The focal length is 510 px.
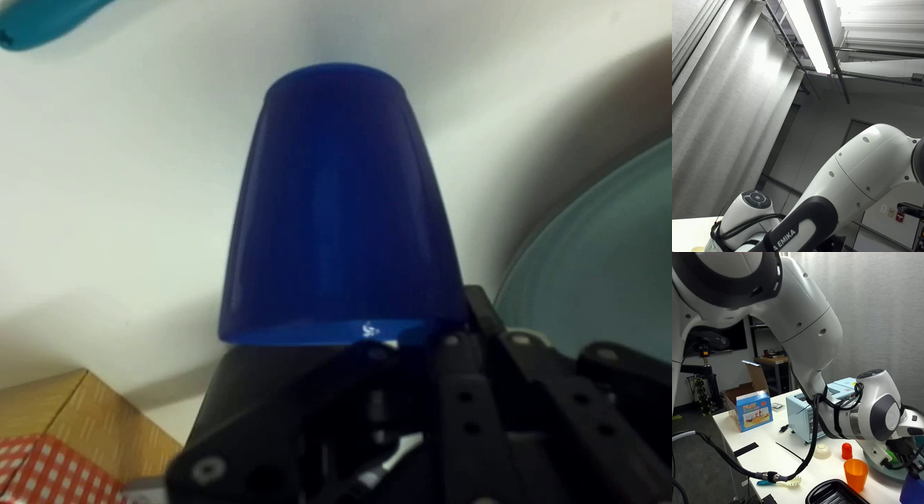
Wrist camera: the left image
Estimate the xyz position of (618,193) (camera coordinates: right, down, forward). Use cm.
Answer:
(12.3, -2.5, 21.8)

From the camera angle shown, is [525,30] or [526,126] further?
[526,126]

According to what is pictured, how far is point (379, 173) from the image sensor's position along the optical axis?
5.73 inches

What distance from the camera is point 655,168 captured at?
20.8cm

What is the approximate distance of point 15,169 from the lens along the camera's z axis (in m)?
0.256

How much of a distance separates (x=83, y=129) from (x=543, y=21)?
0.649 feet

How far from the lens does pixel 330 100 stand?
157 millimetres

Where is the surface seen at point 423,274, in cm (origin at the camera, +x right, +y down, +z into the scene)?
(2.3, 0.6, 13.4)

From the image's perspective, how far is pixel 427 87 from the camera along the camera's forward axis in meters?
0.205

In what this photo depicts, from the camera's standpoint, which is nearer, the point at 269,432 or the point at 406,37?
the point at 269,432

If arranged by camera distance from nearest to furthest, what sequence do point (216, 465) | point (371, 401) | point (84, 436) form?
point (216, 465) < point (371, 401) < point (84, 436)

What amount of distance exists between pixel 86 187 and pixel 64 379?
17.8 cm

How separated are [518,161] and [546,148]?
1.3cm

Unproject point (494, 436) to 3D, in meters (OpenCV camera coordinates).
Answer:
(0.027, 0.032, 0.086)

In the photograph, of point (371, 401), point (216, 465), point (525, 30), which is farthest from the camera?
point (525, 30)

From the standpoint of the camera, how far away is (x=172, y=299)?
0.311 m

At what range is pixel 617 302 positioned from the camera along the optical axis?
26.7 centimetres

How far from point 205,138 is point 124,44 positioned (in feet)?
0.154

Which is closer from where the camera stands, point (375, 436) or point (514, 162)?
point (375, 436)

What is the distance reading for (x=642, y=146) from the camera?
0.634 feet

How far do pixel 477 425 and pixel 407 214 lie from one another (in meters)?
0.067

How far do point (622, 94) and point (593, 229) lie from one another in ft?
0.209

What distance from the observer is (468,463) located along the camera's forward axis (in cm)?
7.8
